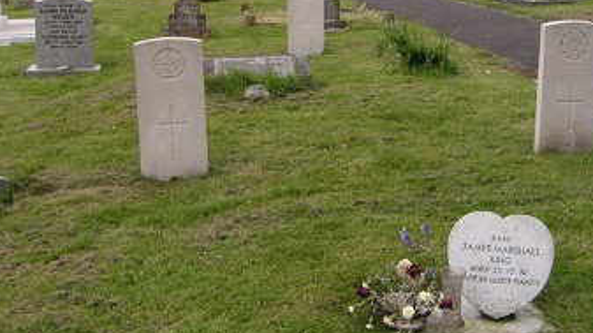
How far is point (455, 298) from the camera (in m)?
4.816
